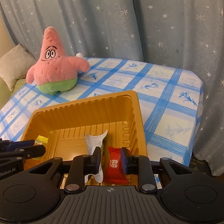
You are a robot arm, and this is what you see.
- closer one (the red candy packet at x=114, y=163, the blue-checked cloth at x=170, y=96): red candy packet
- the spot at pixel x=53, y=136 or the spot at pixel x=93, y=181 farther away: spot at pixel x=53, y=136
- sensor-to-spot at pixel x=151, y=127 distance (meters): 0.27
